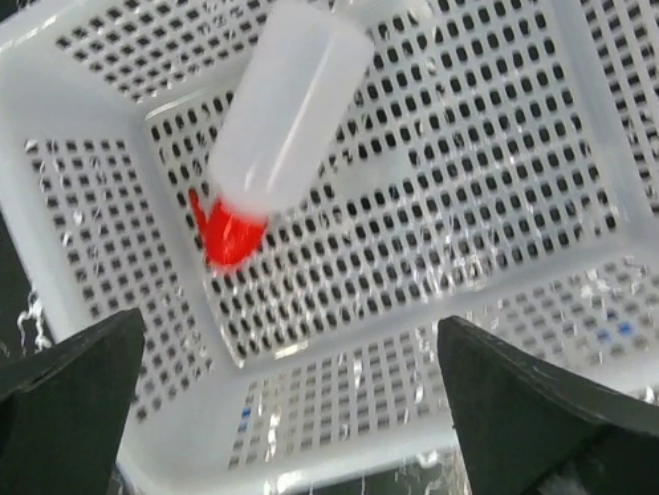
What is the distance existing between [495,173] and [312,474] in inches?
8.04

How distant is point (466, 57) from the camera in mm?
319

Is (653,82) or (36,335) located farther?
(36,335)

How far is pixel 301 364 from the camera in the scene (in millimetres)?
336

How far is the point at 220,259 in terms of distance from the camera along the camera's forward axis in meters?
0.326

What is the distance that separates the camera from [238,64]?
0.322 m

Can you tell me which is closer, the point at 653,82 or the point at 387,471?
the point at 653,82

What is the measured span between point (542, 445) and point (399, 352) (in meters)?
0.220

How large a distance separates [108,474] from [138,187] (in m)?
0.238

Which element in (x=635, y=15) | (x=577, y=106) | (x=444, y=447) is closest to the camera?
(x=444, y=447)

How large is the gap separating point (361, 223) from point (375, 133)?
0.057m

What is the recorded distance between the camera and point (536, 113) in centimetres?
32.1

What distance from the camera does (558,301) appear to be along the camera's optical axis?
296 mm

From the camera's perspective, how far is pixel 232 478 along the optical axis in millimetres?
260

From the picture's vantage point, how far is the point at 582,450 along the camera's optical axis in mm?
78

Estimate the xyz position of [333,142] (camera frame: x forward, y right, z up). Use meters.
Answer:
(0.330, 0.002, 0.066)

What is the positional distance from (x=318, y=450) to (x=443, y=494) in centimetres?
14.6

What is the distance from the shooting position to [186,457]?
0.276m

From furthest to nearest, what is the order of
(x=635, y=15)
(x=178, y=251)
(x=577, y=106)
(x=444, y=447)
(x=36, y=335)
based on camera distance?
(x=36, y=335)
(x=178, y=251)
(x=577, y=106)
(x=635, y=15)
(x=444, y=447)

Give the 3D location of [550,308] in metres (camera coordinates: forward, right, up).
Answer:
(0.294, 0.123, -0.034)

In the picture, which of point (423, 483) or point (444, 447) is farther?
point (423, 483)

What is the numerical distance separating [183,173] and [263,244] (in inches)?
2.89

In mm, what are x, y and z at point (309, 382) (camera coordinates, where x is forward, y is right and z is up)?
(315, -12, -83)
